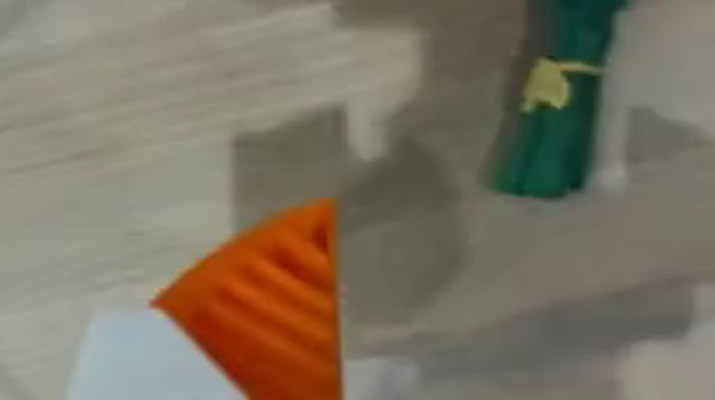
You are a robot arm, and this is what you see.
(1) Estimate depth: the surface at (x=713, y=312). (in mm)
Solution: approx. 341 mm
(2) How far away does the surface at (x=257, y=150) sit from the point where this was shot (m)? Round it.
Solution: approx. 0.34 m
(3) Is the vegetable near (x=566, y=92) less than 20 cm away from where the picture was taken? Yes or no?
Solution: no
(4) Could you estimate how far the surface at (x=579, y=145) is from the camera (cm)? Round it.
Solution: approx. 32 cm
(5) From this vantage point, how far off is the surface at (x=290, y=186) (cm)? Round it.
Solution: approx. 34 cm
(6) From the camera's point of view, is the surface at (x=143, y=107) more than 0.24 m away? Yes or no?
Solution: yes
